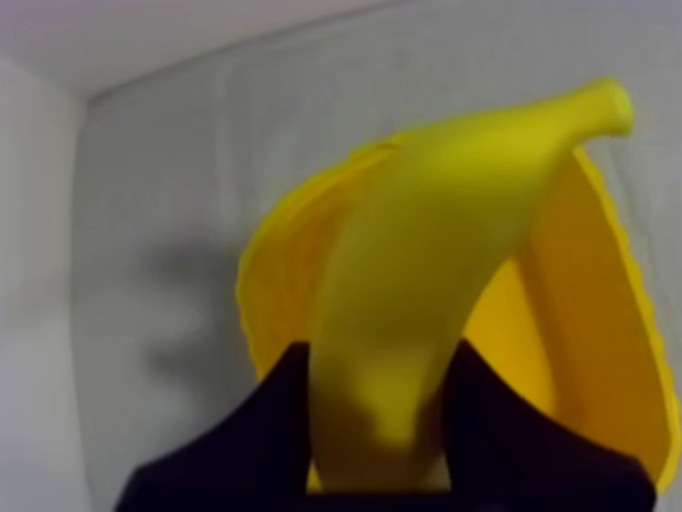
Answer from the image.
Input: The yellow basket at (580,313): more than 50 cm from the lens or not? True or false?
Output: False.
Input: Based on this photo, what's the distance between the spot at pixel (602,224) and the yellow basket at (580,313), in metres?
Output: About 0.071 m.
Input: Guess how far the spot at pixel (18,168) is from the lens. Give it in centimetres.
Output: About 40.3 cm.
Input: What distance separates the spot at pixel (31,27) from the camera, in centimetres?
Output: About 35.8 cm.
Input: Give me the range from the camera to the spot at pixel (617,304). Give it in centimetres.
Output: About 22.8 cm.
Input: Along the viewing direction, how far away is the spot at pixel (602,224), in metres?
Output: About 0.222 m.
